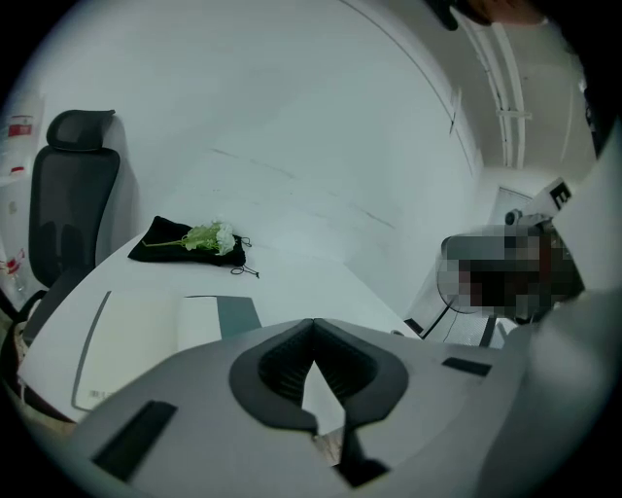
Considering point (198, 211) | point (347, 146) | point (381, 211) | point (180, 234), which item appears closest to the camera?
point (180, 234)

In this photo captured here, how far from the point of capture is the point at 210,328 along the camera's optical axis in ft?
0.711

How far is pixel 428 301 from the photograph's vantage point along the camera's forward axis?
1.513 m

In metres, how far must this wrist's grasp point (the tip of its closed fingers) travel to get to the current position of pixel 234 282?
0.326

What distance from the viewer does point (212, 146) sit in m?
0.385

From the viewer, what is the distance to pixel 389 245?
943mm

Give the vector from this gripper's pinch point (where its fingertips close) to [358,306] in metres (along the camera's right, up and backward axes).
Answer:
(0.151, -0.149, -0.373)

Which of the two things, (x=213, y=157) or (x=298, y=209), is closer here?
(x=213, y=157)

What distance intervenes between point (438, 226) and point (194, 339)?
69.22 inches

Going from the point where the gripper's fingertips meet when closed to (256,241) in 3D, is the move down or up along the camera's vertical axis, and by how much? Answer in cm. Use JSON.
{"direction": "up", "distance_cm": 8.4}

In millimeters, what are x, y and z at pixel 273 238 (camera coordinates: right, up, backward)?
(-168, 45, -620)

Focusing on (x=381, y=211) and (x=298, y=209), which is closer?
(x=298, y=209)

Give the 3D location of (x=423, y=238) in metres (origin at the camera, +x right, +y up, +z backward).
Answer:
(0.969, 0.091, -1.110)

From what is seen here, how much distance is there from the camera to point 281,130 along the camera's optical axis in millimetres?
447

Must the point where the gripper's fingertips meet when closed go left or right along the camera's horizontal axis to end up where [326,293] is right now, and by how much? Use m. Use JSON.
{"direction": "right", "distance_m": 0.038}

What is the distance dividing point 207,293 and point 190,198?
375 millimetres

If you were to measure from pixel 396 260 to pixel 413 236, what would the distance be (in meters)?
0.238

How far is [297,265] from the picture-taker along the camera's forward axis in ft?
1.962

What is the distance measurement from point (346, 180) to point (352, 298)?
51.1 cm

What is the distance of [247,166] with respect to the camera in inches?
18.20

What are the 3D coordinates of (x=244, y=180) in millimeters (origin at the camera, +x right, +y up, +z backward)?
(-249, 251, -480)

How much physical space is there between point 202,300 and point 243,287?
108 mm

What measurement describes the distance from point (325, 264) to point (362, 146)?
1.943 feet

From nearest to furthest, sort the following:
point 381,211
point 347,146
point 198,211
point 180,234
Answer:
point 180,234
point 198,211
point 347,146
point 381,211

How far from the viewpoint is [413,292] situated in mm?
1439

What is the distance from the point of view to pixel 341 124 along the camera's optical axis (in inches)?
19.97
